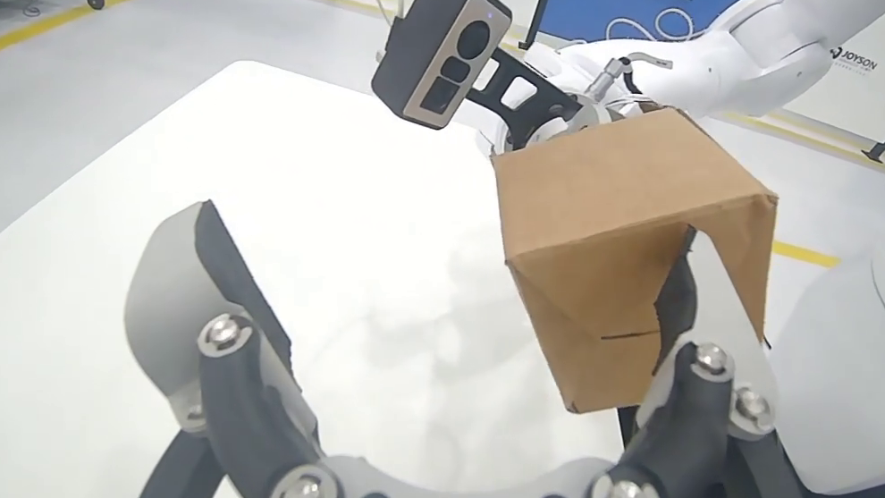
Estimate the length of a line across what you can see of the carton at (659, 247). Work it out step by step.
Actual size ≈ 8.5 cm
Endpoints: (519, 295), (777, 207)
Apparent size = √((777 - 519)² + (295 - 207)²) = 273 px
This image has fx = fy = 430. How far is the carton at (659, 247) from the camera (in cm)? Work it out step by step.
Distance = focal length · actual size / apparent size = 430 · 8.5 / 273 = 13.4 cm
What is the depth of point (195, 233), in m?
0.087
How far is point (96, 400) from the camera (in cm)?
29.1
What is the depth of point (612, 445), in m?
0.383
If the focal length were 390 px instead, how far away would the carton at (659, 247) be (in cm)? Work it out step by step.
Distance = focal length · actual size / apparent size = 390 · 8.5 / 273 = 12.1 cm
